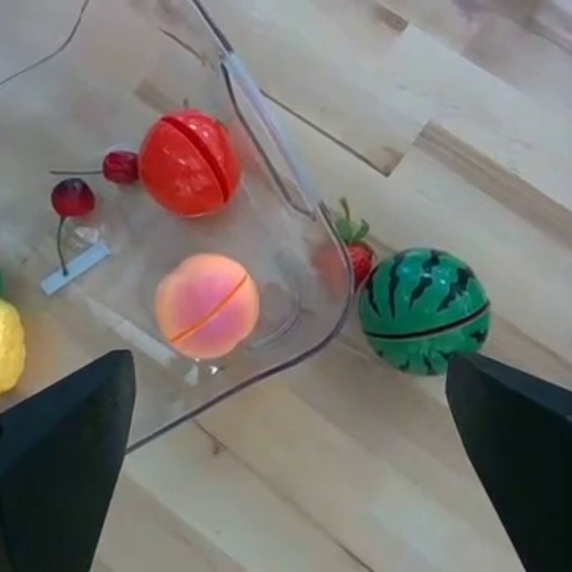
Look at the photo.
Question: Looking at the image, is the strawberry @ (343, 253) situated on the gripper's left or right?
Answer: Right.

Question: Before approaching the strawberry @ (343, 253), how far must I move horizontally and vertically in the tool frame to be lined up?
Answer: 38 millimetres right and 32 millimetres down.

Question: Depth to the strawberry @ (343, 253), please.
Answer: 295 millimetres.

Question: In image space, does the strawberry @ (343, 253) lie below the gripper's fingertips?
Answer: No.

